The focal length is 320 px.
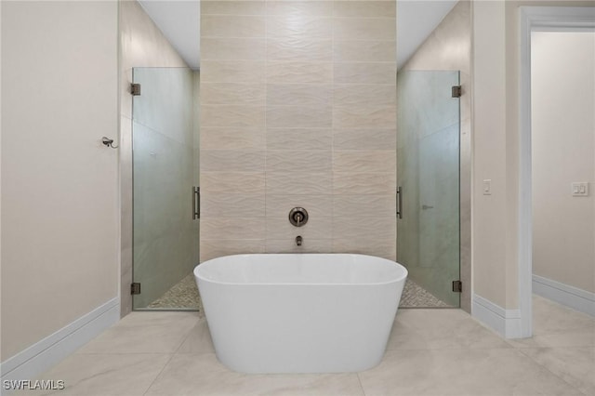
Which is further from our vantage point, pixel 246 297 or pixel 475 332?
pixel 475 332

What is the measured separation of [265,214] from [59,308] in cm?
138

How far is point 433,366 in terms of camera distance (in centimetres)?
174

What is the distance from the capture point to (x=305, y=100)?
8.13 feet

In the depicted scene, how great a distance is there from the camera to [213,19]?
2.45 m

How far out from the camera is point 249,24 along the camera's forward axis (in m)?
2.46

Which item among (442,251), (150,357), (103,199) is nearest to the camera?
(150,357)

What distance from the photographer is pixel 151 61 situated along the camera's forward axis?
2.87 m

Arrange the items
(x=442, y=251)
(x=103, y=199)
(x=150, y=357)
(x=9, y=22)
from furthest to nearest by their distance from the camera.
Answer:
1. (x=442, y=251)
2. (x=103, y=199)
3. (x=150, y=357)
4. (x=9, y=22)

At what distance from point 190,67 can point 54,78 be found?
193 centimetres

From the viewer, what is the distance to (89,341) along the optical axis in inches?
80.7

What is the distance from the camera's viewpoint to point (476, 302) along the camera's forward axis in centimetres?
241

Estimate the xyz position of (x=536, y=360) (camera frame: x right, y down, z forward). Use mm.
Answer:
(1356, 919, 1803)

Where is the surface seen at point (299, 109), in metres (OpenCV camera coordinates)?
(0.02, -0.69, 2.47)

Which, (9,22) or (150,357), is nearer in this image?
(9,22)

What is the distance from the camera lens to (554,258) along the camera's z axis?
9.27 feet

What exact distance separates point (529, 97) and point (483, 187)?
646mm

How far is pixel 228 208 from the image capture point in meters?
2.46

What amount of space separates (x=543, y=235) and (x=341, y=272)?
206 cm

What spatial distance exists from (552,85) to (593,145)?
674mm

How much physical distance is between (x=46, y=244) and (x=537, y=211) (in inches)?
152

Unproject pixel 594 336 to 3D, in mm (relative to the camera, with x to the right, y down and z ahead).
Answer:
(1970, 922, 2111)
